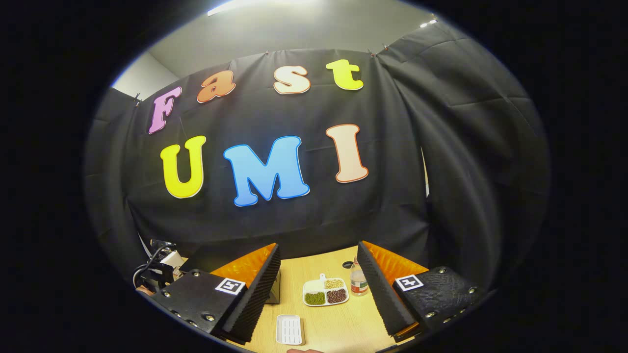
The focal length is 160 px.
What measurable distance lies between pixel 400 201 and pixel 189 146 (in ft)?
3.63

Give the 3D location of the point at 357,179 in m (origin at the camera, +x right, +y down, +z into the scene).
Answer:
(0.200, 0.000, 0.712)

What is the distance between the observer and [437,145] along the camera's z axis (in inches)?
21.81

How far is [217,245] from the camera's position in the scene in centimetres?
61.9

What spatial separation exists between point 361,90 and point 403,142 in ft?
1.27

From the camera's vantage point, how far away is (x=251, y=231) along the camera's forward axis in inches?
25.71

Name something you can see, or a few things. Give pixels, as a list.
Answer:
- clear plastic bottle [359, 282]
- small white ribbed tray [289, 329]
- pale wooden table [338, 323]

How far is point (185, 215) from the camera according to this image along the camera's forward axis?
0.58 m

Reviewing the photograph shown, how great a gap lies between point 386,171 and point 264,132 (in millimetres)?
616

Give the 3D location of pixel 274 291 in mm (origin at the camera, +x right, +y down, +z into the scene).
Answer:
(-135, 422, 382)

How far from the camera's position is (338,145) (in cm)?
69.5

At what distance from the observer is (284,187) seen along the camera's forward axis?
670 mm

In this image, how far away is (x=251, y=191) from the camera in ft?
2.15

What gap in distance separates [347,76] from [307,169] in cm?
65.1

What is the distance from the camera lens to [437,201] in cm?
60.9
